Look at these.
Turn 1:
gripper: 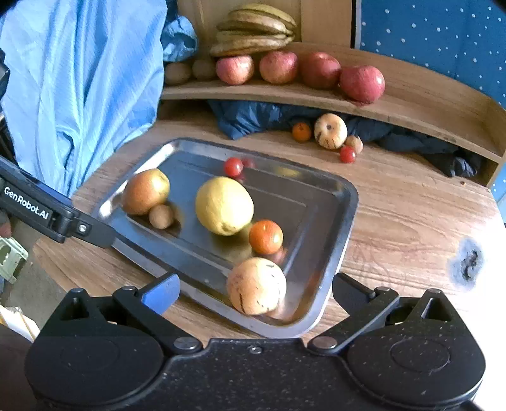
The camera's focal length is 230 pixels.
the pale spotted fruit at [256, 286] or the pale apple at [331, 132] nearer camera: pale spotted fruit
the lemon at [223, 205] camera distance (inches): 8.2
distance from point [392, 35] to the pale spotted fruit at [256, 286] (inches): 16.4
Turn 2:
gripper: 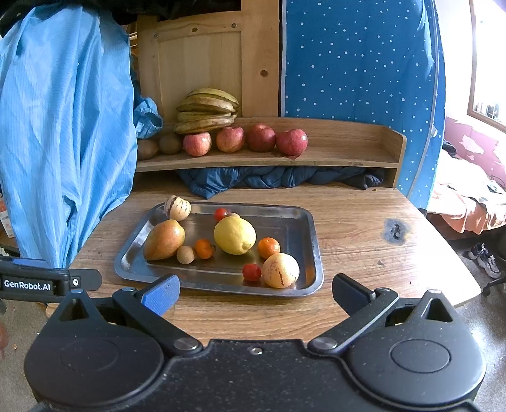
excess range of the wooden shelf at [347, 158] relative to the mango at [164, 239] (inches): 7.2
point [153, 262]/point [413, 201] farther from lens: point [413, 201]
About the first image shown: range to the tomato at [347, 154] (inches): 11.6
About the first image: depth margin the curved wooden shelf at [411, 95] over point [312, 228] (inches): 2.4
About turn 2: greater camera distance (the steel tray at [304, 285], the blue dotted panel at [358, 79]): blue dotted panel
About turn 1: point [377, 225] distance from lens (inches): 9.2
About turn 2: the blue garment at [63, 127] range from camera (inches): 10.6
